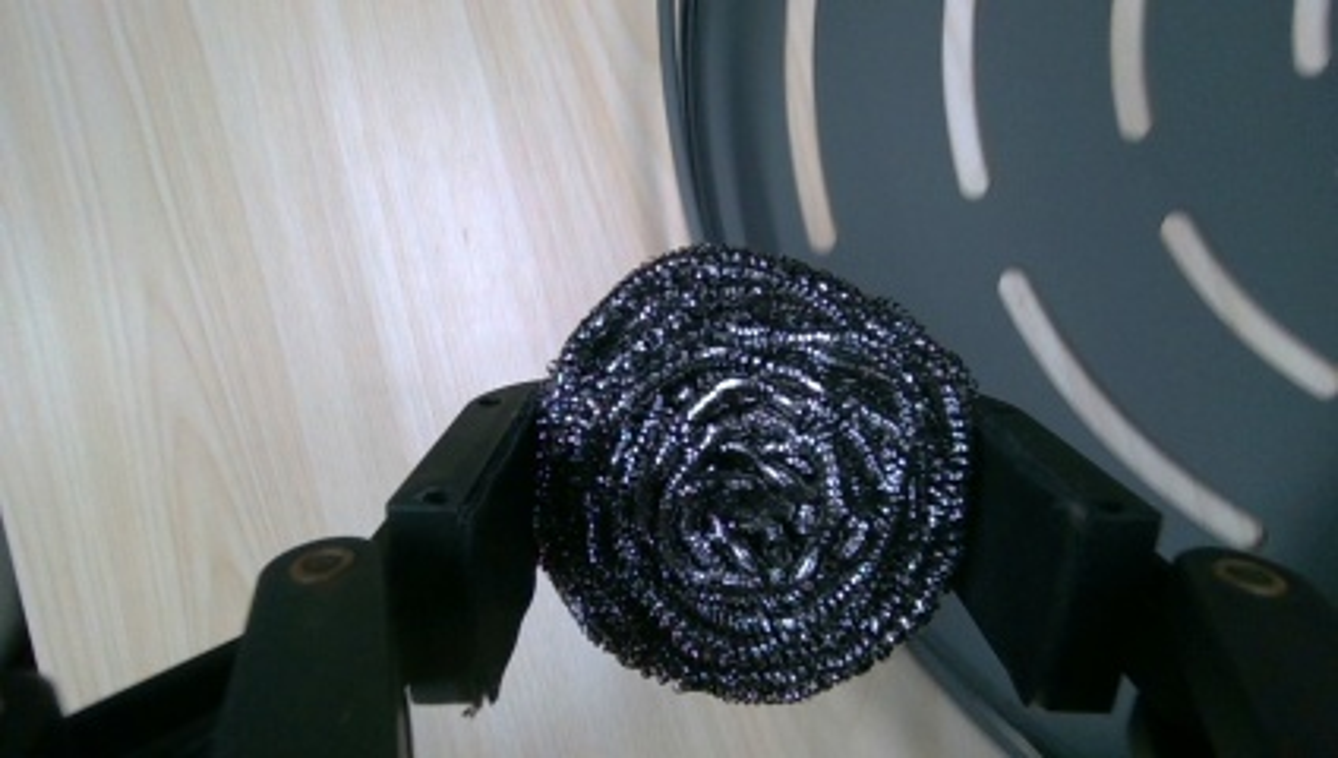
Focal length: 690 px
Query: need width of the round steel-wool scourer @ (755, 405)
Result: 4.5 cm
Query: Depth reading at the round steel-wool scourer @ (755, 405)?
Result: 6.7 cm
